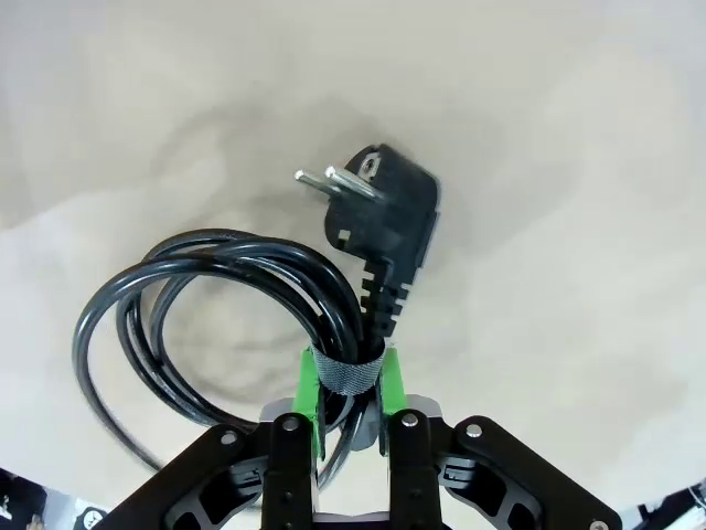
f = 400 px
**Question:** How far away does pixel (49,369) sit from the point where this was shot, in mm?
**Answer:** 207

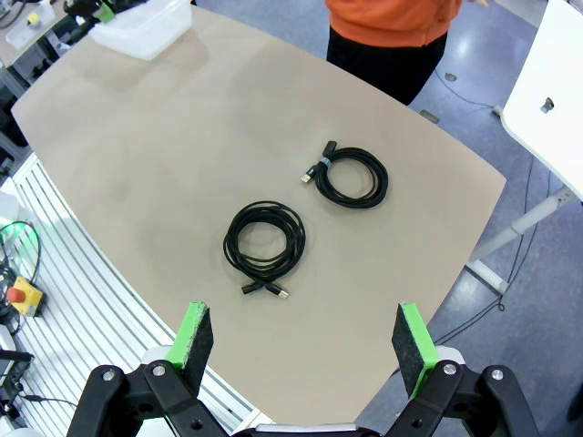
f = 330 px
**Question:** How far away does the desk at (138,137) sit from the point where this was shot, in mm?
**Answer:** 616

